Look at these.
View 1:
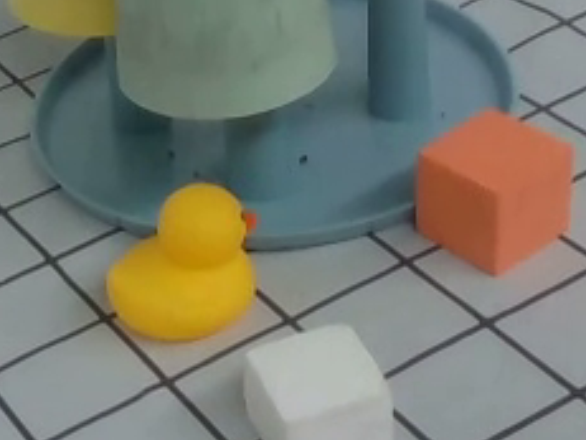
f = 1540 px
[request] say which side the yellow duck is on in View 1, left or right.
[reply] Left
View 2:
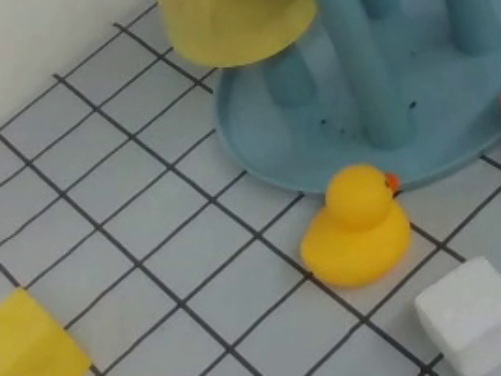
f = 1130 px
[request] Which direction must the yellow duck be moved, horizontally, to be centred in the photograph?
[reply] Left
